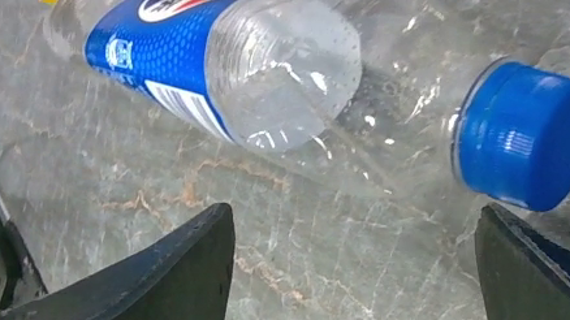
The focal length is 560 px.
Which is horizontally closer to the right edge of the image, the blue cap @ (530,116) or the bottle @ (327,69)?

the blue cap

Which edge should a side-to-side scan start from, right or left, if the bottle @ (327,69) is meant to come ahead of the blue cap @ (530,116)?

left

